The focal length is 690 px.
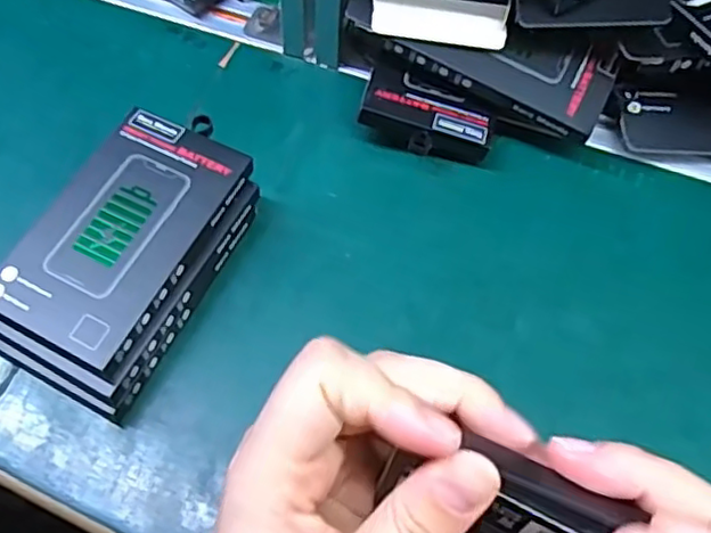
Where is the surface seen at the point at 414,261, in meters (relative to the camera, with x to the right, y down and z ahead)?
(0.031, -0.003, 0.385)

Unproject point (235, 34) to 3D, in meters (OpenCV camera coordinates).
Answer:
(-0.082, -0.159, 0.458)

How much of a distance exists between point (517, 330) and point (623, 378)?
5.4 centimetres

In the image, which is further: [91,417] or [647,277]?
[647,277]

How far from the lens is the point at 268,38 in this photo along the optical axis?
0.45 m

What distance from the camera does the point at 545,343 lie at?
14.31 inches

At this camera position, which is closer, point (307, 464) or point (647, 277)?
point (307, 464)

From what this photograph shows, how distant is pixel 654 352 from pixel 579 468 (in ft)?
0.63

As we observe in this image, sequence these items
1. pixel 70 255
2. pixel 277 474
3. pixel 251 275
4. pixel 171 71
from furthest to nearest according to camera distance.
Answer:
pixel 171 71 → pixel 251 275 → pixel 70 255 → pixel 277 474

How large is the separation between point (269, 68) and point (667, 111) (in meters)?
0.24

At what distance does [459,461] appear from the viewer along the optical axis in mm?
190

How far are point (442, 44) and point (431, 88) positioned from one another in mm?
27

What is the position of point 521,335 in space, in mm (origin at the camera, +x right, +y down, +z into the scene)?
(83, 34, 364)

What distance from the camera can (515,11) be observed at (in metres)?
0.39

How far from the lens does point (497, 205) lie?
1.335ft

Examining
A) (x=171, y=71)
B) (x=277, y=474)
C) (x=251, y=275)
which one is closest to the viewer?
(x=277, y=474)

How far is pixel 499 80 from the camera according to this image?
394mm

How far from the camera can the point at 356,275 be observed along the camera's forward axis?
378mm

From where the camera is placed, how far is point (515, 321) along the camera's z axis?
0.37 m

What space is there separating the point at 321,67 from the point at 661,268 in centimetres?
23.4

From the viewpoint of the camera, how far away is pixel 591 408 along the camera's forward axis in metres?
0.35

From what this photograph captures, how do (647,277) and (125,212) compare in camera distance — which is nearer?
(125,212)

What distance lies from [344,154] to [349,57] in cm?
7.2
